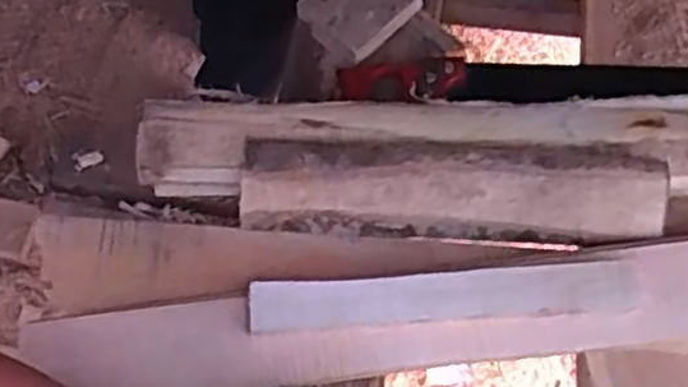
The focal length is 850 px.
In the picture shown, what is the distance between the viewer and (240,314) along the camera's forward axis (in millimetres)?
739

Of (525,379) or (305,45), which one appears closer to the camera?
(305,45)

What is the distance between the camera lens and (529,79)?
2.870 feet

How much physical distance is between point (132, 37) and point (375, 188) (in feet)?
3.20

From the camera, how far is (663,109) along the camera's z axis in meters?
0.82

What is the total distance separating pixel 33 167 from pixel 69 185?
89 millimetres

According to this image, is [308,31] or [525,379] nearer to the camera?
[308,31]

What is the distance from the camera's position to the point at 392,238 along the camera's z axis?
80.1 centimetres

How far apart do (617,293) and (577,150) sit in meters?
0.14

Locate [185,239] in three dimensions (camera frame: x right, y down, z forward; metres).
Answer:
(-0.150, 0.044, 0.806)

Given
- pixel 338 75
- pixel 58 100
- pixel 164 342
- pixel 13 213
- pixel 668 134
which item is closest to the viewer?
pixel 164 342

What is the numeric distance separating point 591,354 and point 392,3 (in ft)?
1.29

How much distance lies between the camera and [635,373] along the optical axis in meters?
0.76

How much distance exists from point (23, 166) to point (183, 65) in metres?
0.35

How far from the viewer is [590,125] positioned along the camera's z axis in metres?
0.82

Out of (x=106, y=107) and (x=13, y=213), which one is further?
(x=106, y=107)

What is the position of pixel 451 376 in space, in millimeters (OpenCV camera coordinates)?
(188, 321, 1507)

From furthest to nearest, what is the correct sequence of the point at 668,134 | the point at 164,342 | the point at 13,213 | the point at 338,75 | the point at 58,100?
the point at 58,100, the point at 13,213, the point at 338,75, the point at 668,134, the point at 164,342

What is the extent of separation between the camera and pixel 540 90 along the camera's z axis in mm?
853

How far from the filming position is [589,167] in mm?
786

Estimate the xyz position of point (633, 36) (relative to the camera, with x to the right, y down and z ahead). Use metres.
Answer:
(0.305, -0.165, 0.906)

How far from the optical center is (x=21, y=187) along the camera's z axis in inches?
58.16

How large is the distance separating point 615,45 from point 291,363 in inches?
18.78
